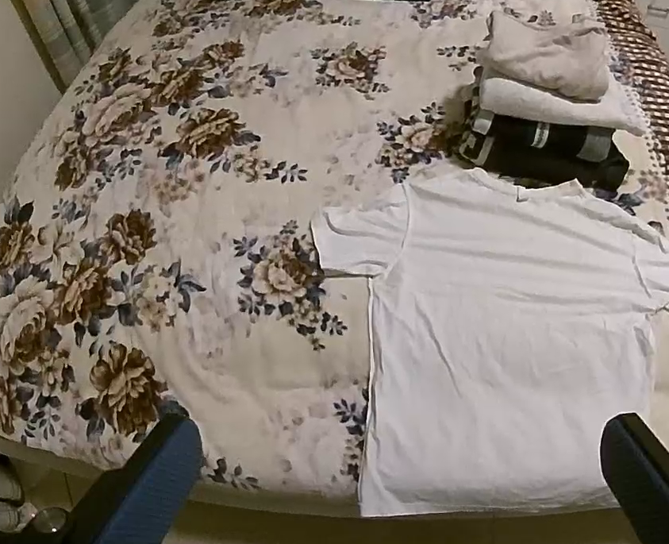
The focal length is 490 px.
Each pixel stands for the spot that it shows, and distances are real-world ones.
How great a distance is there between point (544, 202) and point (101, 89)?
1130 mm

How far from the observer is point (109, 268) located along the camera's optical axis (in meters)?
0.85

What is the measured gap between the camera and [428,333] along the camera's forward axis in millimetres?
697

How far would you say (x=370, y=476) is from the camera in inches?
25.18

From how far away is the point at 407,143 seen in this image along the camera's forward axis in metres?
0.88

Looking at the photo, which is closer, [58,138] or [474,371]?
[474,371]

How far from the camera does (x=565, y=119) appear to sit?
708mm

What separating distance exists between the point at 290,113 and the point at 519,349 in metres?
0.65

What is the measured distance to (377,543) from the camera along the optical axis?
96.4 cm

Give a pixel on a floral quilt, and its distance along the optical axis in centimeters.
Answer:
(141,180), 93.8 centimeters

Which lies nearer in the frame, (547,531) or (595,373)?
(595,373)

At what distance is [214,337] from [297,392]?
162 mm

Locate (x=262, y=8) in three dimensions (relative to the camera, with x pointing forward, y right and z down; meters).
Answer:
(1.216, -0.223, -0.739)

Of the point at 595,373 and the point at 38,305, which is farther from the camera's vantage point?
the point at 38,305

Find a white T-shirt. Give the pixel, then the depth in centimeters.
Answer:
(514, 339), 66.1 centimeters

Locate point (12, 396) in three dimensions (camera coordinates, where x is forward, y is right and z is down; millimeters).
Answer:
(768, -635, 237)

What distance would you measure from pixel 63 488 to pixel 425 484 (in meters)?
1.16

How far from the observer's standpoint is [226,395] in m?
0.73

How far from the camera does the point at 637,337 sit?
61.9cm
